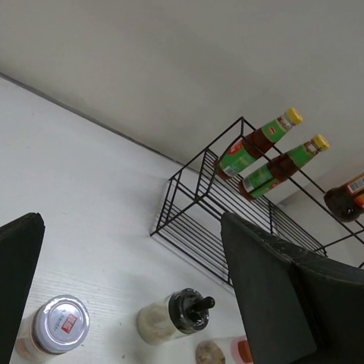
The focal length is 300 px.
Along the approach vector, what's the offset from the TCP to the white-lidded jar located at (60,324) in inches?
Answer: 0.3
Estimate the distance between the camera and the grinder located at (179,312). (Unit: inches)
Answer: 16.7
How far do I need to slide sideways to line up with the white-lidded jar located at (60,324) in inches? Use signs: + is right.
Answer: -3.5
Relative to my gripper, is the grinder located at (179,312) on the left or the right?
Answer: right
